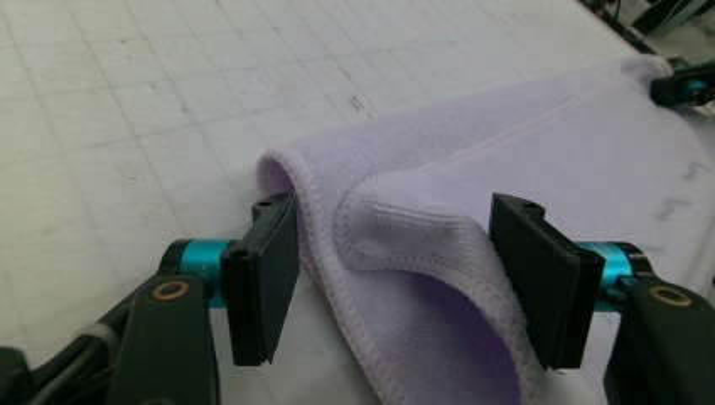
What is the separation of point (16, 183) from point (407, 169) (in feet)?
0.389

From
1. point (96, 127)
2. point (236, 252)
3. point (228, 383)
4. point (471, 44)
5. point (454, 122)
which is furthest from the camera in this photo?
point (471, 44)

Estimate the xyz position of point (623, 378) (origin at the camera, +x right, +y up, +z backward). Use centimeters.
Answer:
(4.6, -3.1, -6.3)

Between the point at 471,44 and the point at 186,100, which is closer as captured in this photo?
the point at 186,100

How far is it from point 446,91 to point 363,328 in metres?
0.155

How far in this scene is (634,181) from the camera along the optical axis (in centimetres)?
22.5

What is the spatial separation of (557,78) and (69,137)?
0.281m

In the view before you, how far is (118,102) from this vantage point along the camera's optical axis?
0.124 meters

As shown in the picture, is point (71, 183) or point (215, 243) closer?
point (215, 243)

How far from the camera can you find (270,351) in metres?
0.071

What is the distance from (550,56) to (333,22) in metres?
0.193

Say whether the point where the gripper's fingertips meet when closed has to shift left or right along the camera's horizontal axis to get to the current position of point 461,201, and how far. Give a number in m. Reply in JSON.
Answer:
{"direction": "right", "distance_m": 0.034}

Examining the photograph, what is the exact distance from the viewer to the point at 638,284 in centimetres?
6.6

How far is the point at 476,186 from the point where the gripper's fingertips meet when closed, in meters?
0.070

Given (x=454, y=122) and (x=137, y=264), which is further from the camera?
(x=454, y=122)

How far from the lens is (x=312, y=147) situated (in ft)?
0.335

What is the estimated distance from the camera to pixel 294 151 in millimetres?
98

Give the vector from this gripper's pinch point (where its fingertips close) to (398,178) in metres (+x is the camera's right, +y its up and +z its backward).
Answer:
(0.004, 0.016, -0.010)

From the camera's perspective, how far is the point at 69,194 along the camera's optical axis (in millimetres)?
102

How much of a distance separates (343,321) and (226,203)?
0.055 m

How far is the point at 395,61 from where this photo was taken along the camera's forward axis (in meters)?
0.203

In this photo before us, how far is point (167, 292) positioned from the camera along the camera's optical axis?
6.3 cm

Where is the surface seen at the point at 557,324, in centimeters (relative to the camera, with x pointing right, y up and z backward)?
(3.9, -2.4, -7.1)

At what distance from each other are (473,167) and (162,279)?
0.142m

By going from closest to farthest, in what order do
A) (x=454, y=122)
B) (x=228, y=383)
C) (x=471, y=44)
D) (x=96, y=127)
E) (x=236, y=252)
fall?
1. (x=236, y=252)
2. (x=228, y=383)
3. (x=96, y=127)
4. (x=454, y=122)
5. (x=471, y=44)

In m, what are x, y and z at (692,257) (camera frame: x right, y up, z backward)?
(0.185, -0.030, -0.202)

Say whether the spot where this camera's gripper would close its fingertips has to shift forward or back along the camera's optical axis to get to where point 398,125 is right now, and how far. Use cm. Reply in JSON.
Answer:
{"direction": "forward", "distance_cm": 3.2}
